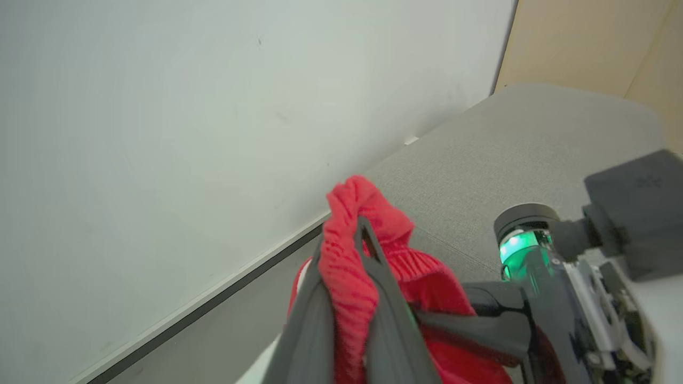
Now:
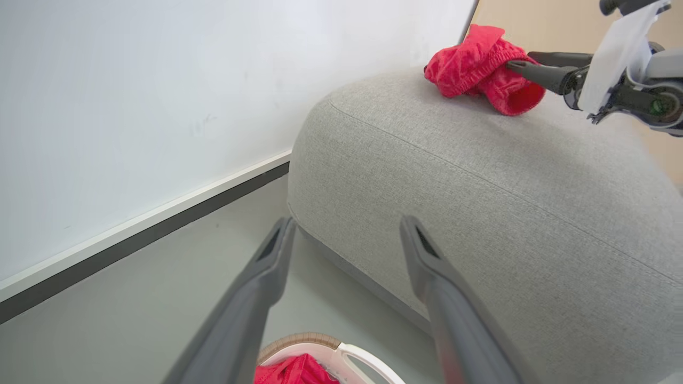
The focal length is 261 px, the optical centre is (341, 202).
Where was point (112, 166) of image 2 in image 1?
[244, 240]
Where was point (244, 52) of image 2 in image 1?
[312, 156]
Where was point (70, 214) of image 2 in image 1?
[225, 269]
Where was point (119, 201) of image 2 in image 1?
[248, 258]
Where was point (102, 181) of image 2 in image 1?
[240, 249]
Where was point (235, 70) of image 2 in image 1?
[307, 168]
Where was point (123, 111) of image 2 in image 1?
[249, 210]
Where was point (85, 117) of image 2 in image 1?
[232, 218]
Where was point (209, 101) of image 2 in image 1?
[294, 190]
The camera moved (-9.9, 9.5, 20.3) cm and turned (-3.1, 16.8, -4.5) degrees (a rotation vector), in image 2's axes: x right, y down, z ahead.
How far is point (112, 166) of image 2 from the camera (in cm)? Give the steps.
In image 1: (244, 240)
Lens distortion: too large to triangulate
Estimated depth ≈ 39.9 cm
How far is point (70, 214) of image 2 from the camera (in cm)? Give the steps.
In image 1: (225, 269)
Lens distortion: too large to triangulate
Estimated depth ≈ 38.1 cm
